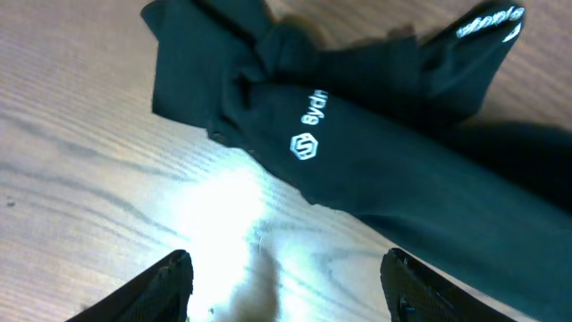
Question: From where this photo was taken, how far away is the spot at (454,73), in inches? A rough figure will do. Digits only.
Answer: 11

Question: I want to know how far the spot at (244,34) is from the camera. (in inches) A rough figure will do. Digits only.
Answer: 11

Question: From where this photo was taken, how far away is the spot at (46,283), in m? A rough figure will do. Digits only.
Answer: 0.34

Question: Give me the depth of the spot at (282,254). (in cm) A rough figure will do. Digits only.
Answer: 33

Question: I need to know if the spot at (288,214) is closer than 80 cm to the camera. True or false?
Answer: true

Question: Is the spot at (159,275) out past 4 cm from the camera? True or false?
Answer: true

